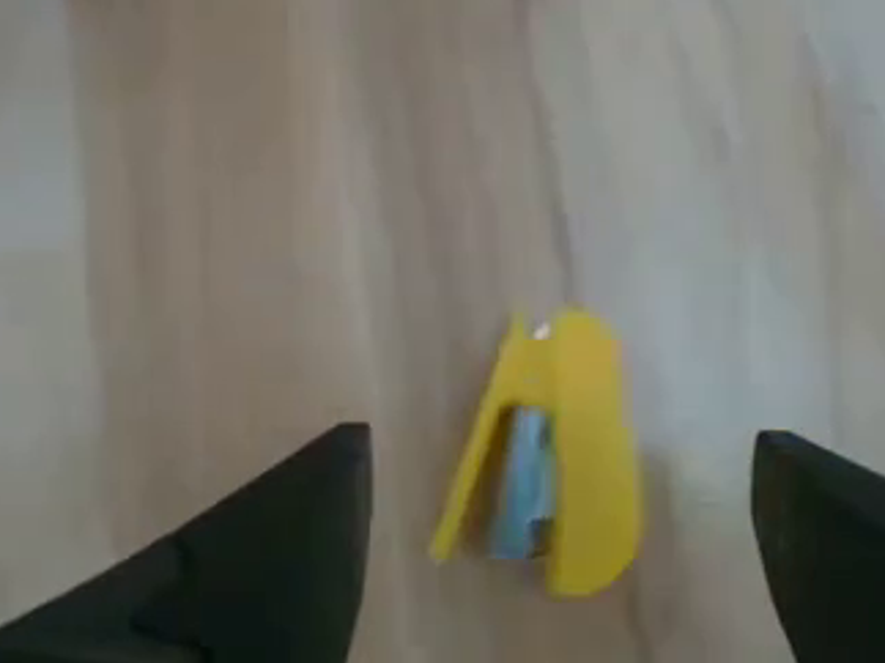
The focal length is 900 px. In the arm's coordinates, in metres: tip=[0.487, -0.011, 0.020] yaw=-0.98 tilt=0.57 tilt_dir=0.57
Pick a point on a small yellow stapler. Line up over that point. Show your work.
Small yellow stapler: pixel (549, 480)
Where the gripper would land: (551, 467)
Error right in the picture ≈ 0.000 m
Error up in the picture ≈ -0.001 m
Picture right, in the arm's axes = (cos(yaw), sin(yaw)) = (cos(-0.98), sin(-0.98)) = (0.557, -0.830)
Picture up, in the arm's axes = (-sin(yaw), cos(yaw)) = (0.830, 0.557)
Move = error right × picture right + error up × picture up = 0.000 × (0.557, -0.830) + (-0.001) × (0.830, 0.557) = (-0.001, -0.001) m
Target = tip + move = (0.487, -0.011) + (-0.001, -0.001) = (0.486, -0.012) m
Length of the move = √((-0.001)² + (-0.001)²) = 0.001 m
Lined up before the move (within 0.02 m)? 0.001 < 0.02, so yes
